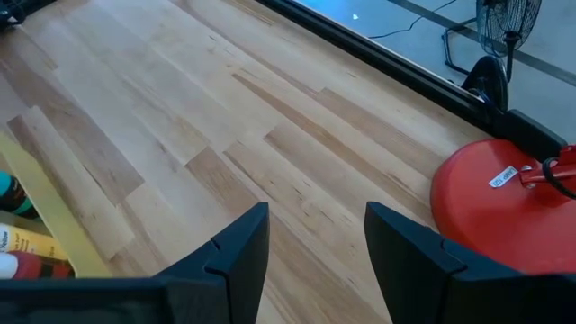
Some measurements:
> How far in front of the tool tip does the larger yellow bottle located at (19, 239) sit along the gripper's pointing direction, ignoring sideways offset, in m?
0.119 m
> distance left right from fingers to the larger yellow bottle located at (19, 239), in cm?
25.5 cm left
